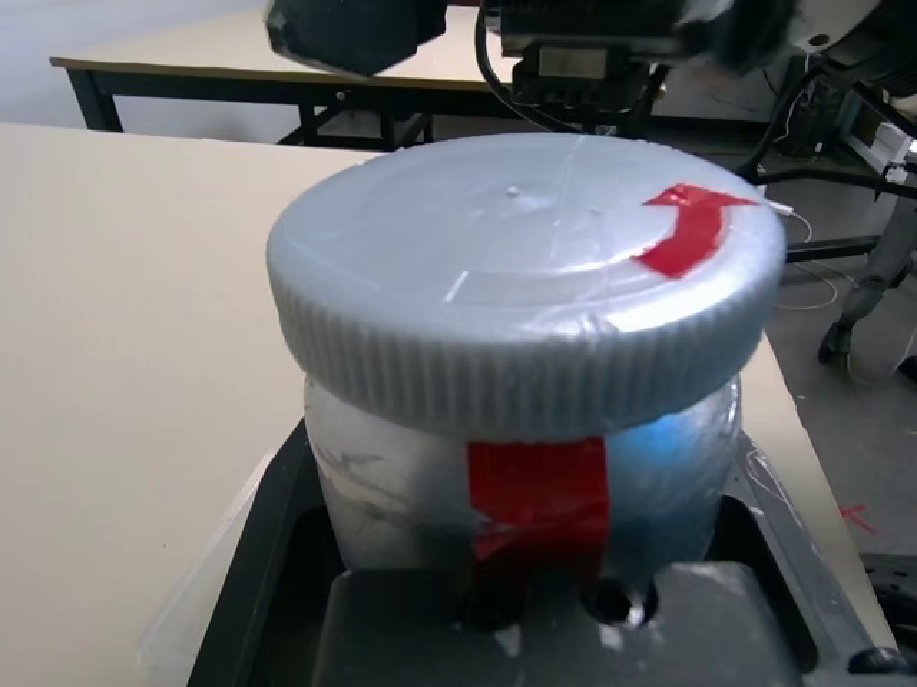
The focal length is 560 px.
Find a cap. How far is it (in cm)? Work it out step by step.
Location: (507, 286)
Edge pixels: (272, 286), (775, 286)
Span in pixels = 775 − 272 = 503 px
True span ≈ 5.4 cm
Depth = focal length × true span ÷ span in pixels = 560 × 5.4 ÷ 503 = 6.0 cm
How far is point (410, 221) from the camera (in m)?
0.07
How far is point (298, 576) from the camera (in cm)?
7.5
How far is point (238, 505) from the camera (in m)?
0.25
